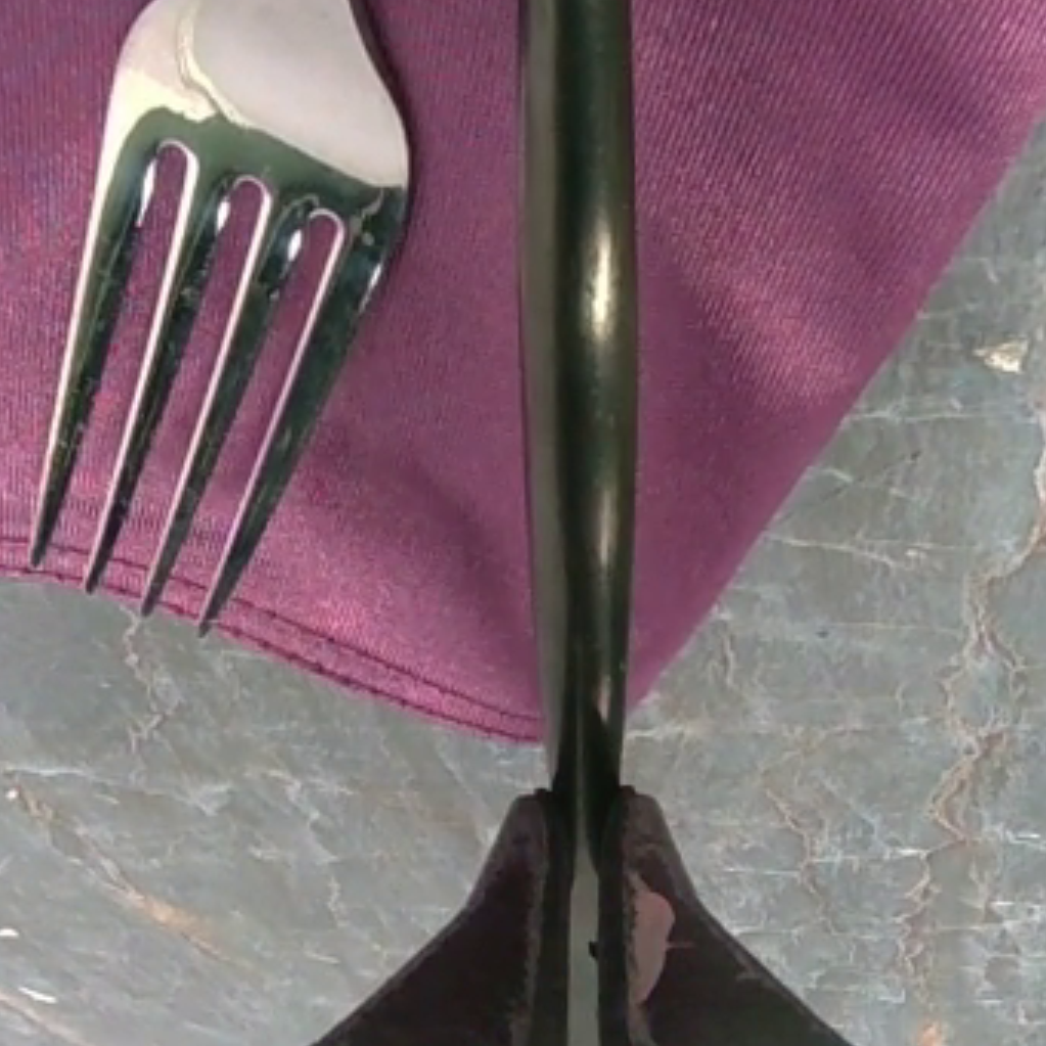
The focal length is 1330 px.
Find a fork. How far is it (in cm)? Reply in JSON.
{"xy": [246, 102], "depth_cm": 10.7}
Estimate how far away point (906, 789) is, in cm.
19.7
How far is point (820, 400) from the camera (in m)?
0.12
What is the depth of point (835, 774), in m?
0.20
